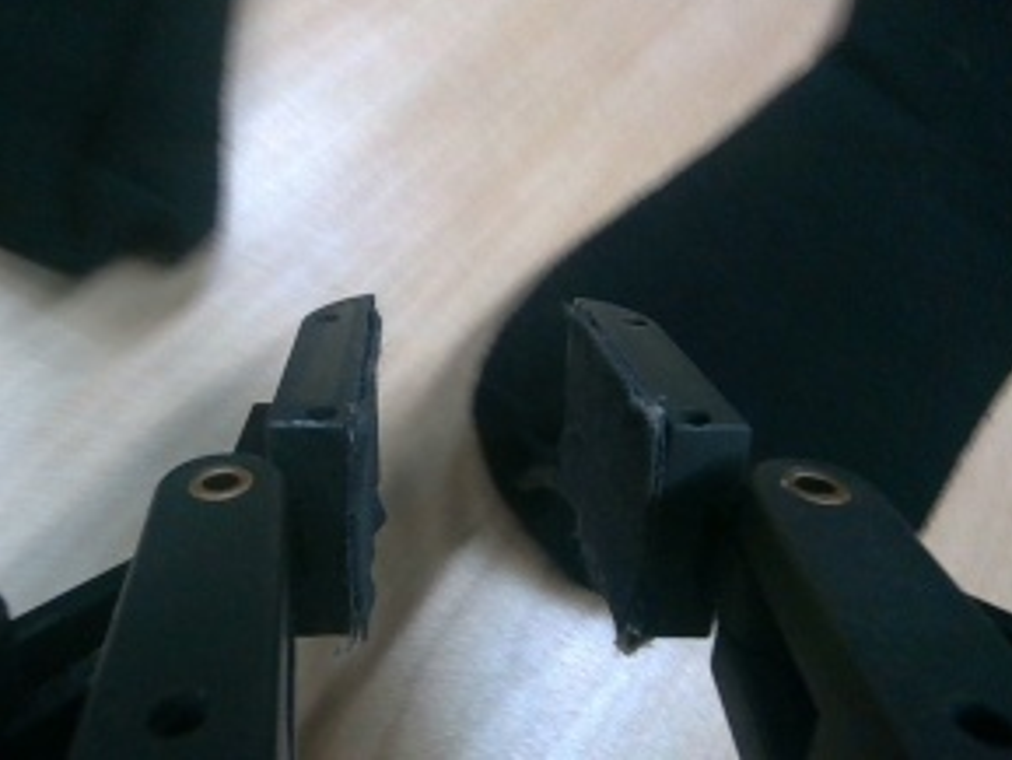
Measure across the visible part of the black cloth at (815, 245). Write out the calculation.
True size ~ 7.8 cm
Edges: (716, 149), (986, 409)
Apparent size = sqrt((986 - 716)**2 + (409 - 149)**2) = 375 px
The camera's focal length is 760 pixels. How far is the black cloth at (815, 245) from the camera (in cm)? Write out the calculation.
Depth = focal length * true size / apparent size = 760 * 7.8 / 375 = 15.8 cm
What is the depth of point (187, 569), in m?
0.06
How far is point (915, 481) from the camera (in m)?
0.14
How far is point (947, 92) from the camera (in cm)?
19.5
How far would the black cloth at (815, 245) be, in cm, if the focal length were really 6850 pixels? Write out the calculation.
Depth = focal length * true size / apparent size = 6850 * 7.8 / 375 = 142.5 cm
